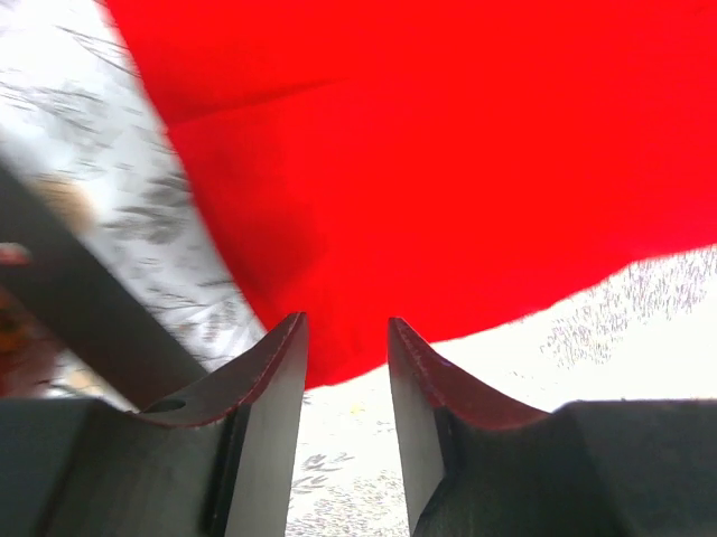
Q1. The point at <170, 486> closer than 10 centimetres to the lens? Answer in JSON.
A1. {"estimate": true}

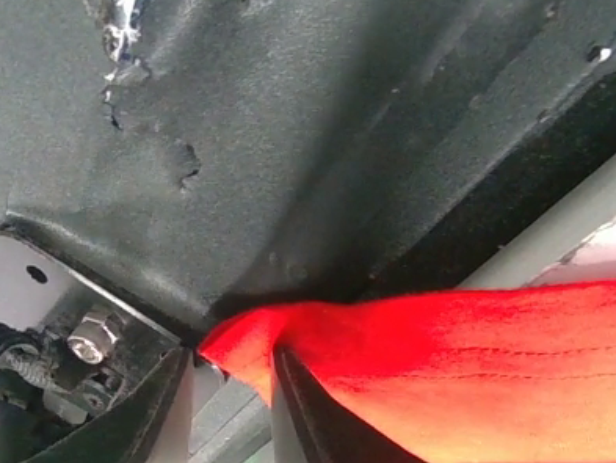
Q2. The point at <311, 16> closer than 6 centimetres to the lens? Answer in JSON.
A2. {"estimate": false}

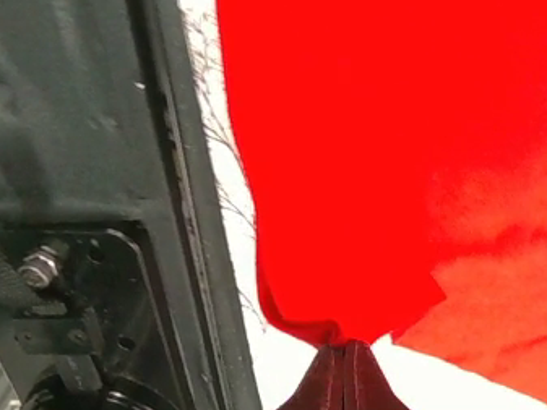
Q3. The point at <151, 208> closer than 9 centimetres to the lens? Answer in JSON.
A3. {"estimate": false}

